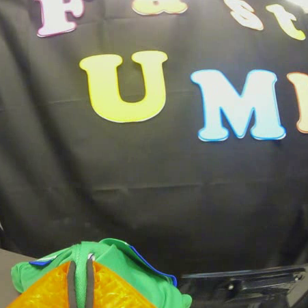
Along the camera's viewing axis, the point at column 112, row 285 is 10 centimetres out.
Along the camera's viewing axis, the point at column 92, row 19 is 68 centimetres out.
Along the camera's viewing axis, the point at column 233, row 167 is 81 centimetres out.
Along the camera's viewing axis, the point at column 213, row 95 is 77 centimetres out.
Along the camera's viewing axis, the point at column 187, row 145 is 80 centimetres out.
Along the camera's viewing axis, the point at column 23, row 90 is 69 centimetres out.
